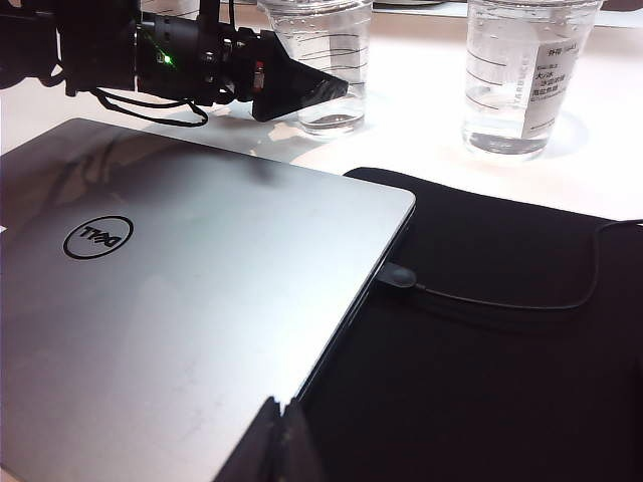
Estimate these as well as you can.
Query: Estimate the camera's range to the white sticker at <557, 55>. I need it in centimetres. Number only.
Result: 29.5
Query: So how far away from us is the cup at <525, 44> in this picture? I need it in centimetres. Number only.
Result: 29.4
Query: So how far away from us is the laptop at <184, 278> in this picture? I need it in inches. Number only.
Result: 9.6
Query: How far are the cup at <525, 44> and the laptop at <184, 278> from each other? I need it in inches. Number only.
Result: 10.0
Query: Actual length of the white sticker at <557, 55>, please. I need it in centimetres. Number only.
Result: 6.7
